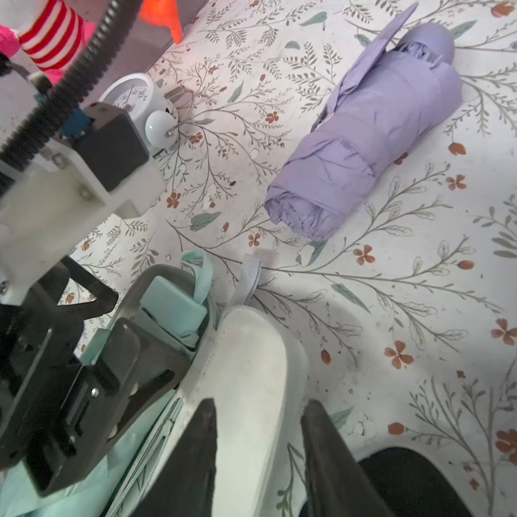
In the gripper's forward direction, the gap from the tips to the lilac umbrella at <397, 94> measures 15.1 cm.
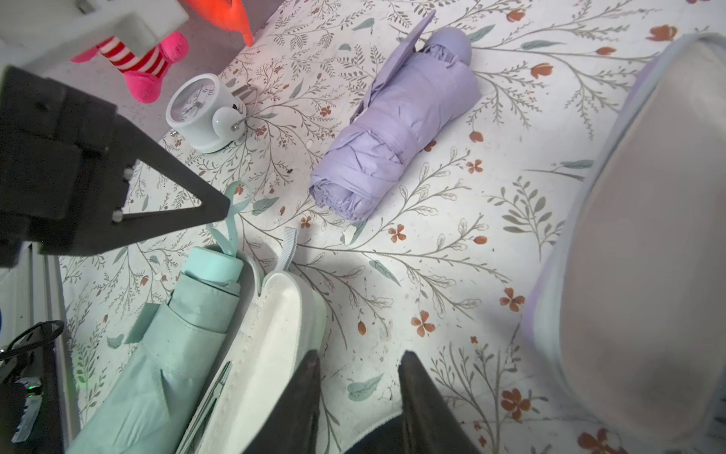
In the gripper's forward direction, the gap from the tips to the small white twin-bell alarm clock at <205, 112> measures 25.2 cm.
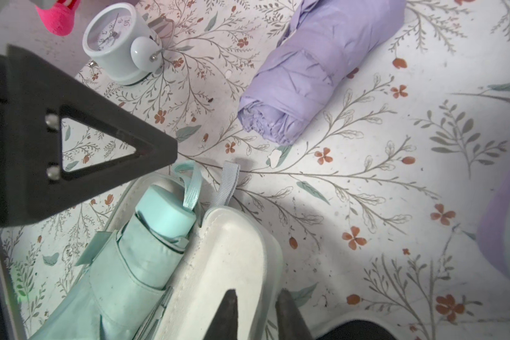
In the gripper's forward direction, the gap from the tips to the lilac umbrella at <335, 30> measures 12.0 cm.
